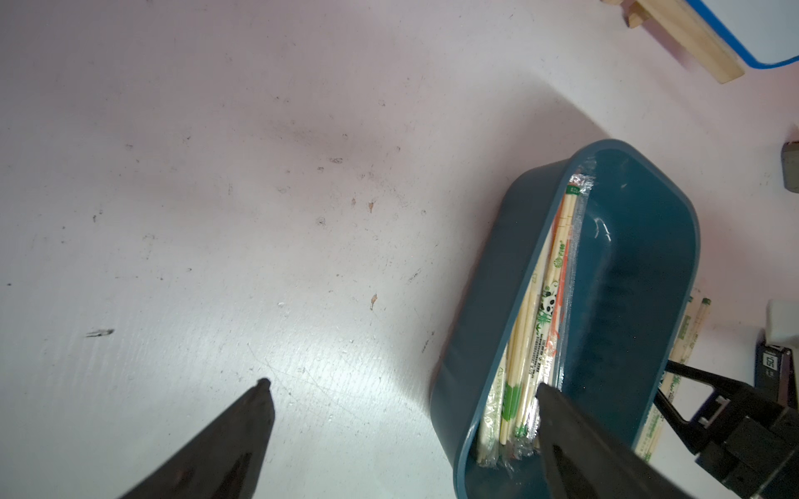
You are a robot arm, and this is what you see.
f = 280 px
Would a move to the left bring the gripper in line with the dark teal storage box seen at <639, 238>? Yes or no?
No.
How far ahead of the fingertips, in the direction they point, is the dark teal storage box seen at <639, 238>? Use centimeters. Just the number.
16.3
